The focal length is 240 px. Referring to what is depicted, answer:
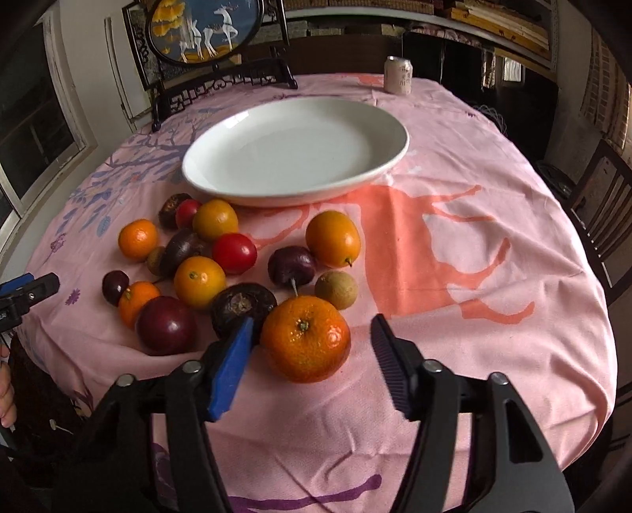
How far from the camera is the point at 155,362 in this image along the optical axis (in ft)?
0.347

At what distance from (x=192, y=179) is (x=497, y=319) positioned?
274mm

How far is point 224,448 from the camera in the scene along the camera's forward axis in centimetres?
9.1

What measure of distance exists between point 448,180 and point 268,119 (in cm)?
26.2

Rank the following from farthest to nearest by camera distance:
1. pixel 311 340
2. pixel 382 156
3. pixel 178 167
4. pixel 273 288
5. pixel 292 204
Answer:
1. pixel 178 167
2. pixel 382 156
3. pixel 292 204
4. pixel 273 288
5. pixel 311 340

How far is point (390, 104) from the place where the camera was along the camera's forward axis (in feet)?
1.174

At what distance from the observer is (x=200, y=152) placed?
25.6 cm

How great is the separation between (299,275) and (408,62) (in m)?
0.538

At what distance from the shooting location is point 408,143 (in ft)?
0.681

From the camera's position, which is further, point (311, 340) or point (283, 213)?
point (283, 213)

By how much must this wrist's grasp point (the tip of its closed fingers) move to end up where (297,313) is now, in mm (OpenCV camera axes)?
(-8, -10, -16)

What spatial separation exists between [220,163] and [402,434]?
30.6 centimetres

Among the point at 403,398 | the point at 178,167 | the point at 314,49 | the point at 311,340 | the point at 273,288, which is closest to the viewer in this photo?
the point at 403,398

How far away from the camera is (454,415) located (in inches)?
1.88

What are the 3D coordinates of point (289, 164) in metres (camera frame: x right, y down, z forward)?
(-0.025, -0.100, 0.246)

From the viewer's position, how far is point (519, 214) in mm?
177

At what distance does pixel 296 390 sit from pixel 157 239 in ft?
0.579

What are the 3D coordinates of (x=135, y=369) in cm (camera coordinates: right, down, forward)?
(-10.2, 6.5, 10.1)

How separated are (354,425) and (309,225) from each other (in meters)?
0.125

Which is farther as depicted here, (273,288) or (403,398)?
(273,288)

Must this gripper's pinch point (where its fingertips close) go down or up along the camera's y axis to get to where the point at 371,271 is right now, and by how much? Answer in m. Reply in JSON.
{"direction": "up", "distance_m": 0.027}

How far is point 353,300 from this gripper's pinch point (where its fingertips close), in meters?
0.027

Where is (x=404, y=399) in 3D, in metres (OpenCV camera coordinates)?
(0.030, 0.047, 0.066)

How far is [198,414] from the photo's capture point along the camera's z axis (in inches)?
2.07

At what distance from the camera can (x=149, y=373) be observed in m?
0.102

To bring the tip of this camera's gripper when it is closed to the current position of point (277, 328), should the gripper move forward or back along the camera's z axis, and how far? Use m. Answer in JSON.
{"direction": "back", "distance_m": 0.019}

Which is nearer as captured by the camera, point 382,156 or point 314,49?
point 382,156
